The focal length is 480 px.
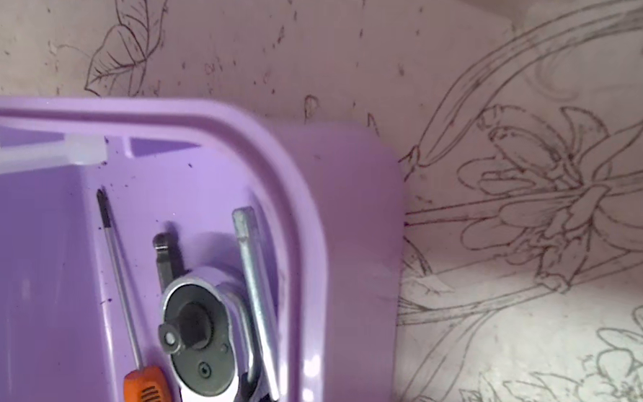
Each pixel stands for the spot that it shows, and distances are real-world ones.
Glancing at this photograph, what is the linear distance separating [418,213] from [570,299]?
0.044 meters

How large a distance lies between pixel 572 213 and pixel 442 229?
3.3 cm

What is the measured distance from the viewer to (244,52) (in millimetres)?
163

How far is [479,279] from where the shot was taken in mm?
135

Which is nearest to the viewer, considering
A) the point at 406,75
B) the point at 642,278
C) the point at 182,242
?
the point at 642,278

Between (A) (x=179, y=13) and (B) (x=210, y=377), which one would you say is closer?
(B) (x=210, y=377)

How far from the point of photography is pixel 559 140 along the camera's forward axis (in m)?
0.121

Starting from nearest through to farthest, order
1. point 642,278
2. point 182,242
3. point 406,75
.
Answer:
point 642,278 → point 406,75 → point 182,242

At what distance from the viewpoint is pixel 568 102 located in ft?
0.390

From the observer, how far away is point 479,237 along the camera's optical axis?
134 millimetres

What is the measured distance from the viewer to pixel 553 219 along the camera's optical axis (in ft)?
0.407

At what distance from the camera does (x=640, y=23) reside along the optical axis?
0.361 ft

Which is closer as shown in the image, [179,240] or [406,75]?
[406,75]

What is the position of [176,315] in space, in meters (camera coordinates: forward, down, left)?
(0.156, 0.035, 0.048)

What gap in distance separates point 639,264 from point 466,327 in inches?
1.76

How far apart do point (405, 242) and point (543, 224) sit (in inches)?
1.47

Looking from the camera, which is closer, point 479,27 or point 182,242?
point 479,27

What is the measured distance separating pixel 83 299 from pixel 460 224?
15.2 cm

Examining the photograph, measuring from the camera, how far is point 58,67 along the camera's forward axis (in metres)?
0.216

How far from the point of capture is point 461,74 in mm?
130

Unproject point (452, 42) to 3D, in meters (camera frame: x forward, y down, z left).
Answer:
(0.130, -0.037, -0.033)

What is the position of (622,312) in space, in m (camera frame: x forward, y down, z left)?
(0.119, 0.025, -0.073)

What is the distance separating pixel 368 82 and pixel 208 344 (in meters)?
0.090
